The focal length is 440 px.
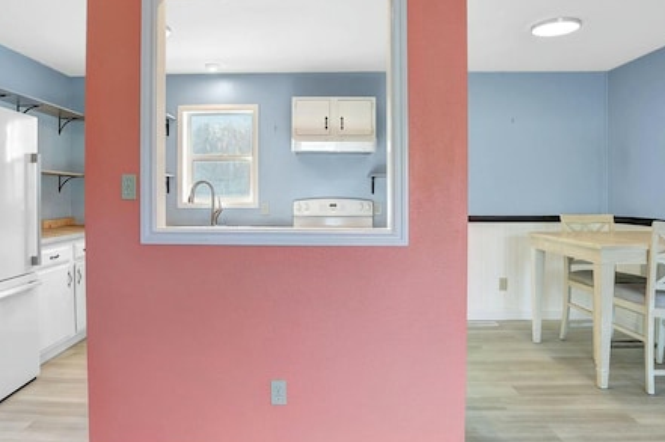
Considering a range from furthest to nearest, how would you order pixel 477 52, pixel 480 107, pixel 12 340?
pixel 480 107, pixel 477 52, pixel 12 340

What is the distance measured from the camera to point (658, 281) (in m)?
2.80

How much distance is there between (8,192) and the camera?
2.41 meters

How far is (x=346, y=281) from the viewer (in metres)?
1.96

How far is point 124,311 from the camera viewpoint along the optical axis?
6.33 feet

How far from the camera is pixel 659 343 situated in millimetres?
3341

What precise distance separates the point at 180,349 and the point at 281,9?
6.90 ft

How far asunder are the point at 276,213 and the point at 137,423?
104 inches

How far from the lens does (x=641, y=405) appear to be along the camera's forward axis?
272 cm

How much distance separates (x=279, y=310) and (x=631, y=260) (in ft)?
7.65

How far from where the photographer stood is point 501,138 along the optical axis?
434 cm

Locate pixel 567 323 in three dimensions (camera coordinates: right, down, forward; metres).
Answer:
(1.96, 0.85, 3.88)

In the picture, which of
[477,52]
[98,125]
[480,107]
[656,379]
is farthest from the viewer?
[480,107]

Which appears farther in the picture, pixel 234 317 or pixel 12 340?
pixel 12 340

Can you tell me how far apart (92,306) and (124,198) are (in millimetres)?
511

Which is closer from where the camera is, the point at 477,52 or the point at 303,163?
the point at 477,52

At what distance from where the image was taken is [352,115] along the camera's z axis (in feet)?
13.6

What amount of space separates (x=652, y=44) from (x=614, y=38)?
416mm

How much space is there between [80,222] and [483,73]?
430 cm

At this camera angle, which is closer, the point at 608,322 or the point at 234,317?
the point at 234,317

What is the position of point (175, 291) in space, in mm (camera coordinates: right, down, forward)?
(-712, 316, 1936)

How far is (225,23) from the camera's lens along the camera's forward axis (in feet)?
9.47

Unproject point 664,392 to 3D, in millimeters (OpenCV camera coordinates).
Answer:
(2011, 1039, 2885)
